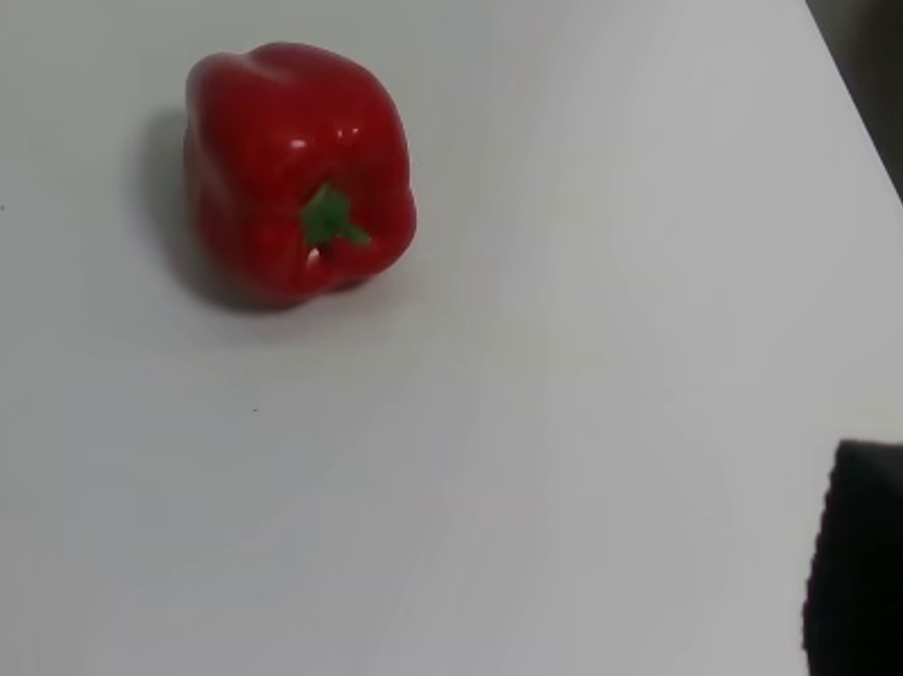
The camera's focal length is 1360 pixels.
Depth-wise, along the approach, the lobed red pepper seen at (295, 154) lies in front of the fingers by 29.0 cm.
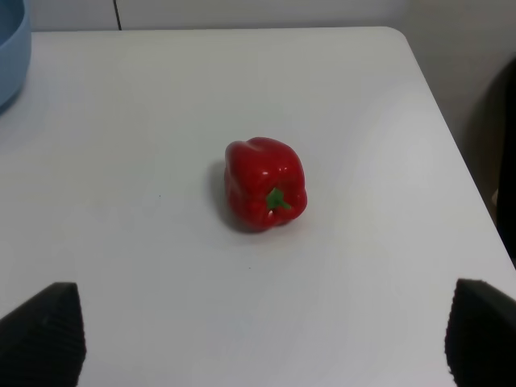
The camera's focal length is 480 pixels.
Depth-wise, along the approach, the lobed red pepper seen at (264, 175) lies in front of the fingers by 29.1 cm.
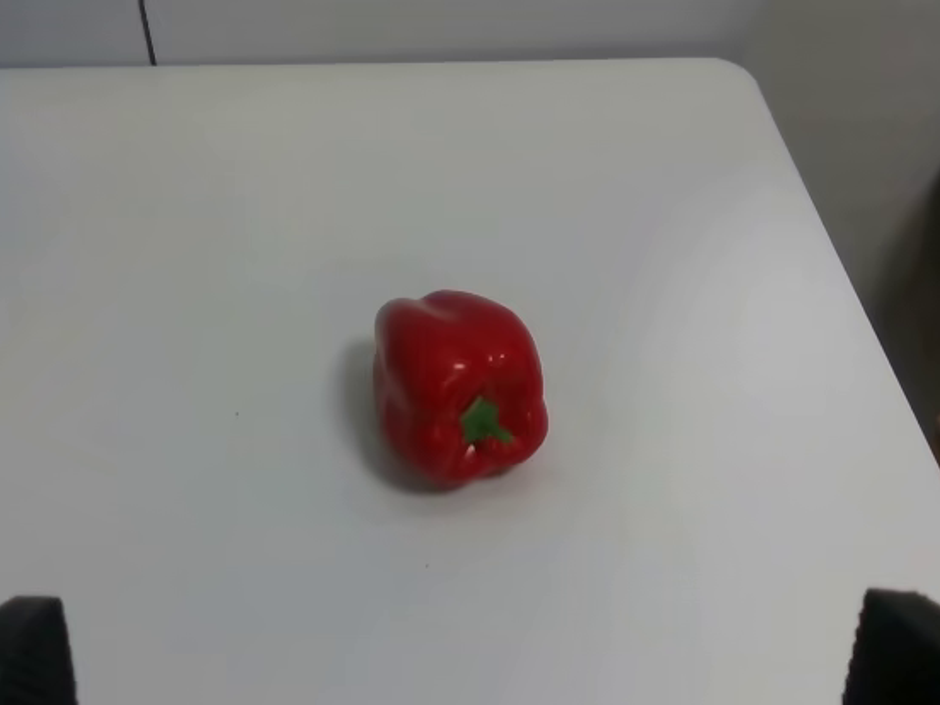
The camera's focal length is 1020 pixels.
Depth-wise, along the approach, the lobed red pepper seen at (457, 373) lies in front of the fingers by 29.1 cm.
